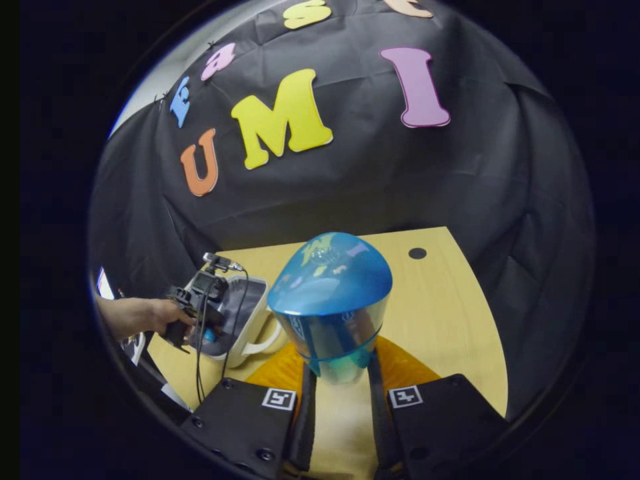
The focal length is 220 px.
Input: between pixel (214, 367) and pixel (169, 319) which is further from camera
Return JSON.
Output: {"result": "pixel (214, 367)"}
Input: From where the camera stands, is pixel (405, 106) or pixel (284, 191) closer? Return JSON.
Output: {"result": "pixel (405, 106)"}
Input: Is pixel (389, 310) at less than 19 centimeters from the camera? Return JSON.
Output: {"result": false}
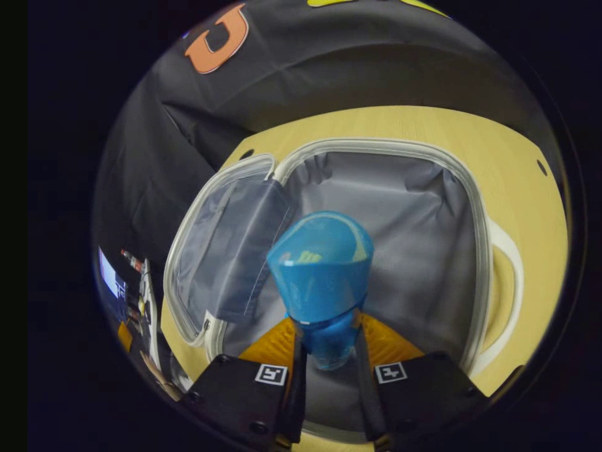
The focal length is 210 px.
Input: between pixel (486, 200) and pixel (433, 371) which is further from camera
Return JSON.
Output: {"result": "pixel (486, 200)"}
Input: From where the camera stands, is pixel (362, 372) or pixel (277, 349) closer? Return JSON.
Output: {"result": "pixel (362, 372)"}
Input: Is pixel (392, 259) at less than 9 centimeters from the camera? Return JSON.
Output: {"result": false}
